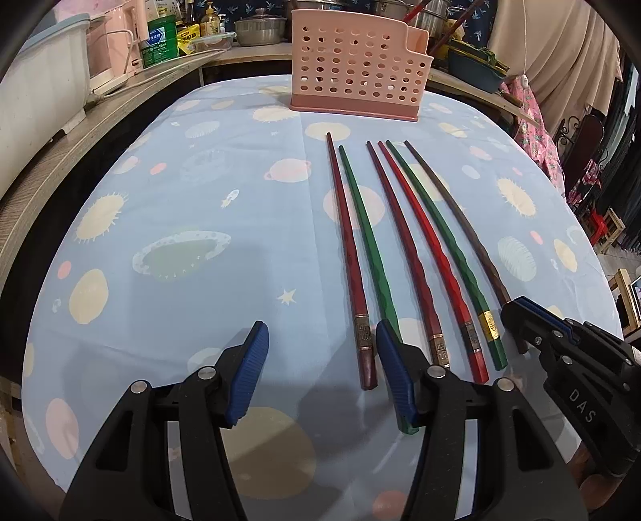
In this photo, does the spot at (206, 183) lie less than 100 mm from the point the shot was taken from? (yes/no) No.
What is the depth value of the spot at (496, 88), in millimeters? 543 mm.
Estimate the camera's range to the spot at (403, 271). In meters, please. 0.151 m.
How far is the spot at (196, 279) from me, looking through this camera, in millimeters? 138 mm.
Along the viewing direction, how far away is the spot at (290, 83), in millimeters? 363 mm.
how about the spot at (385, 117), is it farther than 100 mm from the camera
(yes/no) Yes.
